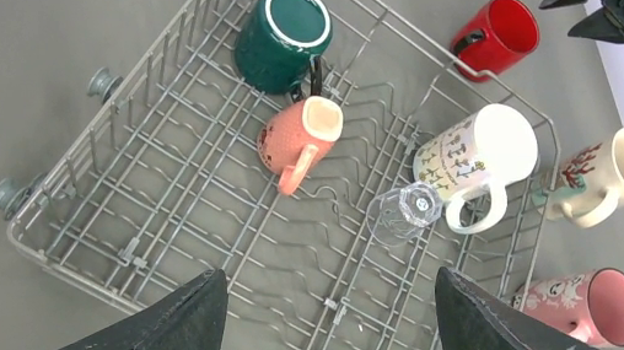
Carrying the rack at column 161, row 195 to the small salmon mug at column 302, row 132 means a horizontal move to the right in the frame.
Toward the small salmon mug, the rack at column 161, row 195 must move in the image in this vertical direction: up.
